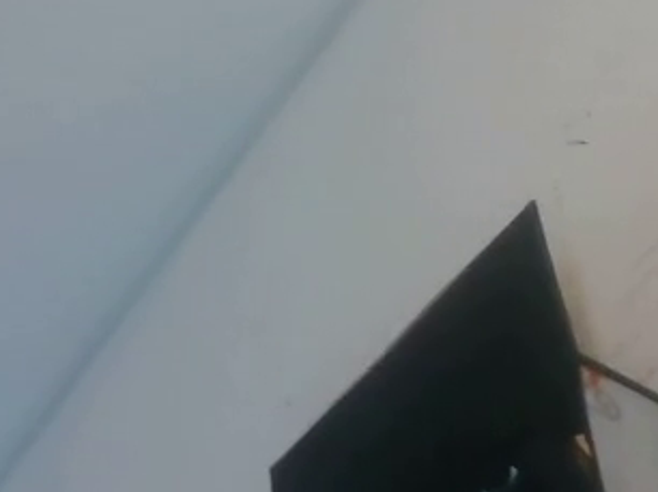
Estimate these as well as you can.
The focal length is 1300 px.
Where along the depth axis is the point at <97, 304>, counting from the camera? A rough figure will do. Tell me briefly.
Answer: 99 cm or so.
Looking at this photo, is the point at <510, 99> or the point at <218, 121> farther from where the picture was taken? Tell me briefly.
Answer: Looks like the point at <218, 121>.
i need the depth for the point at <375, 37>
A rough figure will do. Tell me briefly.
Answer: It's about 79 cm away.
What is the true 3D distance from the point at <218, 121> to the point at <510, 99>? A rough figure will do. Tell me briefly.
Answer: ~34 cm
